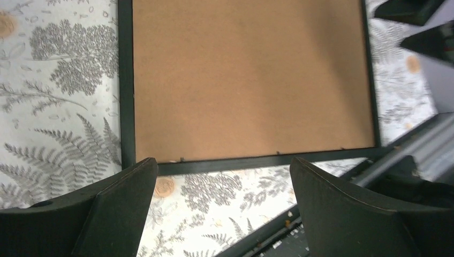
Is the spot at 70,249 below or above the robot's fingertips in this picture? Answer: Below.
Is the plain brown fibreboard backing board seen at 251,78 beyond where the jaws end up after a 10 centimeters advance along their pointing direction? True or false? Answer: True.
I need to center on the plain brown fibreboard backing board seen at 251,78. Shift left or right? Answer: right
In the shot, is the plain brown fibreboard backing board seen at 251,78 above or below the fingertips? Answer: Above.
